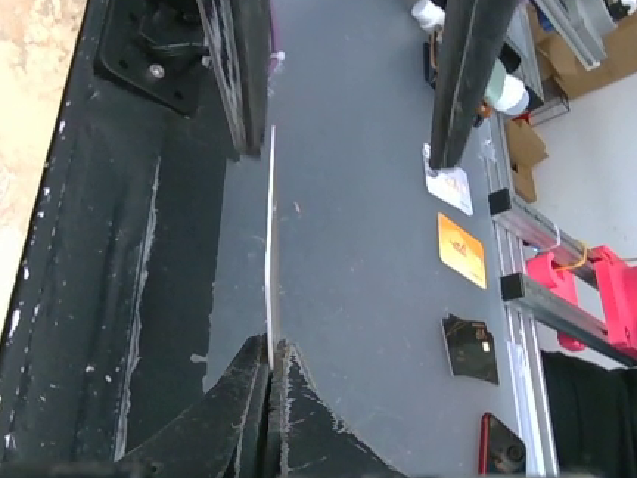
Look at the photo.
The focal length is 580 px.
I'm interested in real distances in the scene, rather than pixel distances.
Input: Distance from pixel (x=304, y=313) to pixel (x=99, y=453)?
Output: Straight line: 17.5 cm.
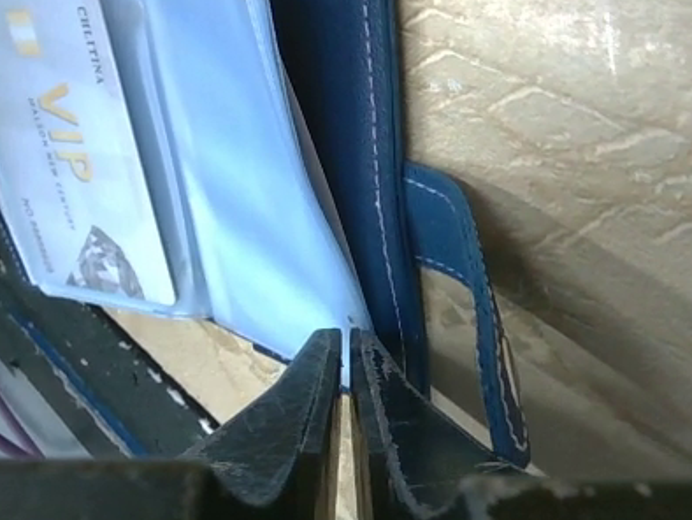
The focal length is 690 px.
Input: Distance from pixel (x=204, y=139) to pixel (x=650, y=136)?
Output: Straight line: 9.6 cm.
